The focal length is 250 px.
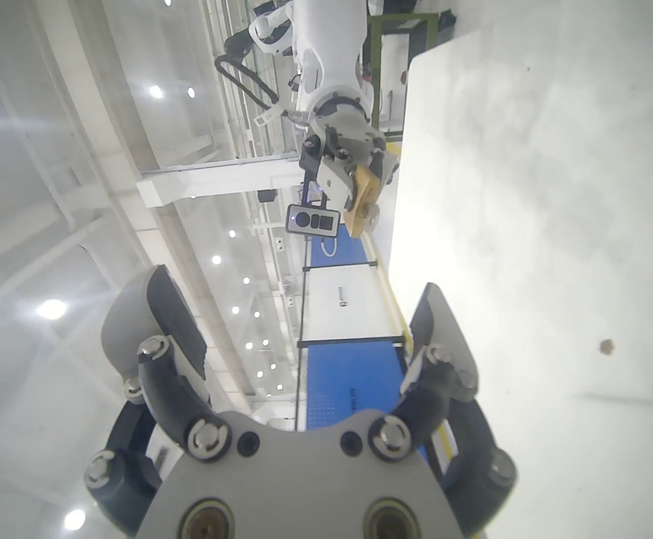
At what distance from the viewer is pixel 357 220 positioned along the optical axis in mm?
175

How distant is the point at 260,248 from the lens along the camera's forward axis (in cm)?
543.4

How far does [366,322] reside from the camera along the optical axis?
9.275 ft

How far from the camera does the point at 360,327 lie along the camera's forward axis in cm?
277.3

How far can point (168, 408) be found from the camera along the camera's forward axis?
0.06 meters

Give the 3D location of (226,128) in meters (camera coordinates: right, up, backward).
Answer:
(-1.557, 2.712, -4.537)

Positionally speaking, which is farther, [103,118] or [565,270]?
[103,118]

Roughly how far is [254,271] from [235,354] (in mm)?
1958

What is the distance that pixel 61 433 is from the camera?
257.1 centimetres

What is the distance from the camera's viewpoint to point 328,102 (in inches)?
10.03

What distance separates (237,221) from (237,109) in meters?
2.11

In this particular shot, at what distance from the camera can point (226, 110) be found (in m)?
4.40

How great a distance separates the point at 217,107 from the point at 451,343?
5.57 metres

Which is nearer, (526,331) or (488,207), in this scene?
(526,331)

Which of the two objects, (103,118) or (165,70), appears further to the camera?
(165,70)

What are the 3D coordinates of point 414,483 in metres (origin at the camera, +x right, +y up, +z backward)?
(0.023, -0.046, -0.050)

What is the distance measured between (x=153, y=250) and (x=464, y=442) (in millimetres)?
4811

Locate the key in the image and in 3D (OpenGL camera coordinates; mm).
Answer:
[372, 214], at (45, 41, -174)
